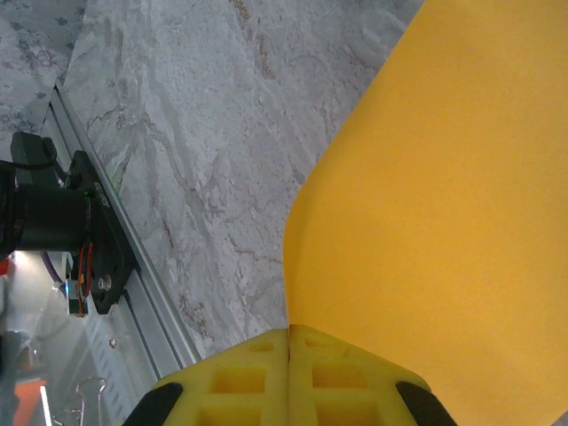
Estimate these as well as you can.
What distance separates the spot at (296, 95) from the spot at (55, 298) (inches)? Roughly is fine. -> My estimate is 16 in.
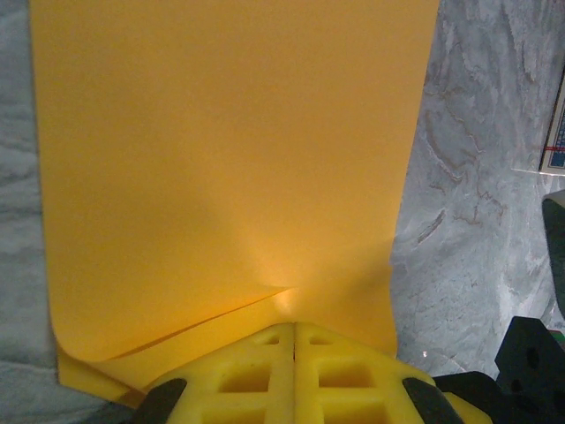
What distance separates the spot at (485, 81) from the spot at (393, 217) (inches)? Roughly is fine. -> My estimate is 3 in.
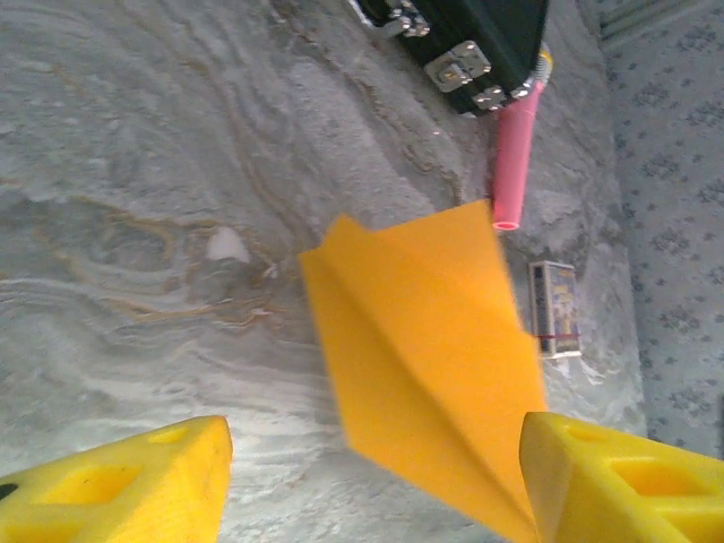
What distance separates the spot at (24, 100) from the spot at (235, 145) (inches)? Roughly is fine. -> My estimate is 3 in.
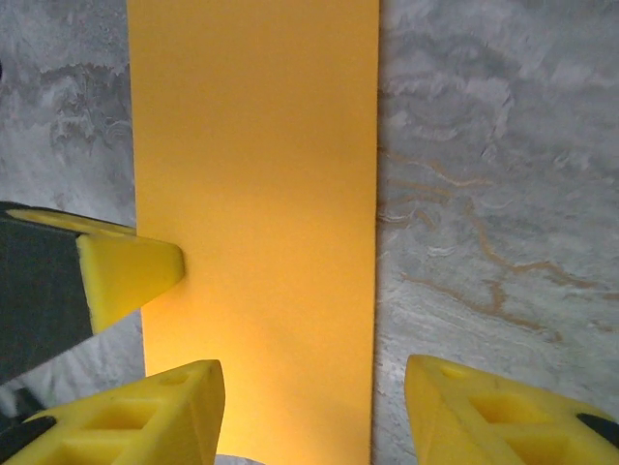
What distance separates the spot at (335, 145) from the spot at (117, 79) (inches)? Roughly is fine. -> My estimate is 8 in.
